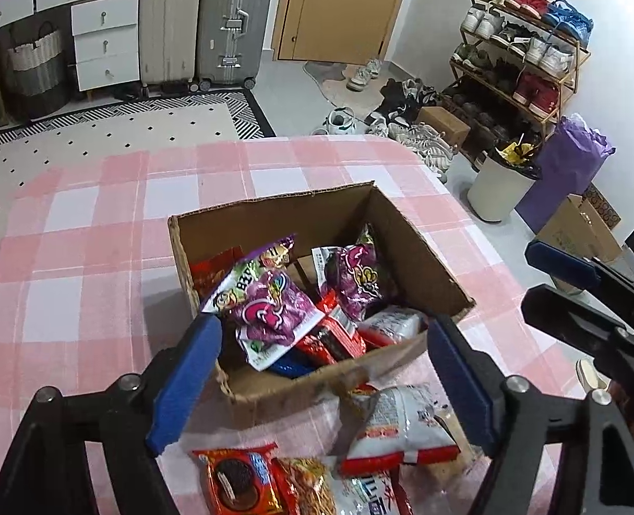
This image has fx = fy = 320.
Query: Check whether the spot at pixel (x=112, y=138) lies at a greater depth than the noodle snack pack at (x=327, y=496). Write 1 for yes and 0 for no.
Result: 1
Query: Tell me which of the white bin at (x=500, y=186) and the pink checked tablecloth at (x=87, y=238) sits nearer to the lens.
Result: pink checked tablecloth
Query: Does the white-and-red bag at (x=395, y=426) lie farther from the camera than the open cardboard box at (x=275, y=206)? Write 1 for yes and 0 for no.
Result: 0
